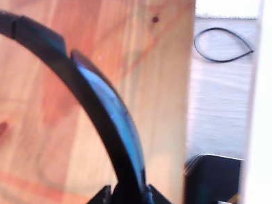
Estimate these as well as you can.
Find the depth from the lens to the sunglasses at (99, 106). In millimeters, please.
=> 91mm.
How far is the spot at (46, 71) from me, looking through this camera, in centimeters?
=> 26.9cm.
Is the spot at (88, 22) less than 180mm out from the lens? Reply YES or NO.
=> NO.
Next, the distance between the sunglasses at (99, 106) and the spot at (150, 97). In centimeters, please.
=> 16.1cm.
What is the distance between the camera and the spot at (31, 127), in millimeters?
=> 247mm.
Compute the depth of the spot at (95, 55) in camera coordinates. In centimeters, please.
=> 27.2cm.
